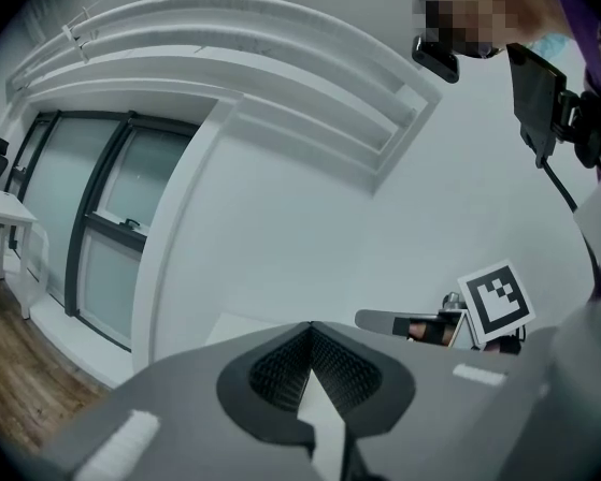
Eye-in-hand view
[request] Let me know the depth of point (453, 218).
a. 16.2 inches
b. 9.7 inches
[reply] a. 16.2 inches
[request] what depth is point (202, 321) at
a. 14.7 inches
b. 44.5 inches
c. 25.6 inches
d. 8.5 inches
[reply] c. 25.6 inches
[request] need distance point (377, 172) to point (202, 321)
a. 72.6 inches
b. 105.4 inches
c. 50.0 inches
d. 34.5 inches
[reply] c. 50.0 inches
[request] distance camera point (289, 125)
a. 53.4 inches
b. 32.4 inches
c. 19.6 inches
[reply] b. 32.4 inches
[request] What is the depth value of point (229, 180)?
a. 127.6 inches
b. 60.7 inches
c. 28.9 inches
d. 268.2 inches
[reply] c. 28.9 inches
